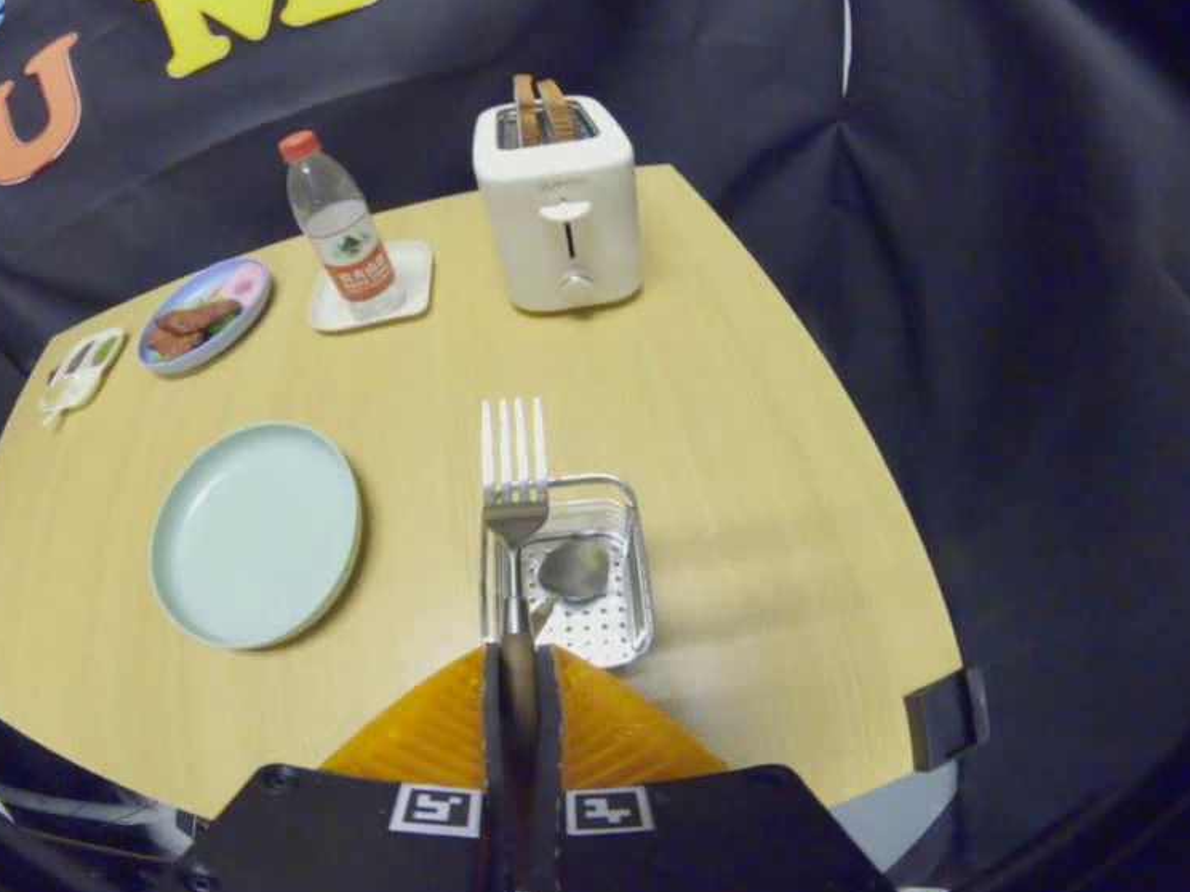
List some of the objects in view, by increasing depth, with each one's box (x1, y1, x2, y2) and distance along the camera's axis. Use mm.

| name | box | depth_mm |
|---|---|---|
| metal spoon | [539, 537, 609, 603] | 298 |
| white toaster | [473, 96, 641, 312] | 349 |
| light green plate | [149, 424, 361, 649] | 363 |
| plastic bottle | [278, 129, 405, 321] | 380 |
| white square plate | [307, 240, 433, 333] | 564 |
| blue plate | [136, 257, 272, 376] | 595 |

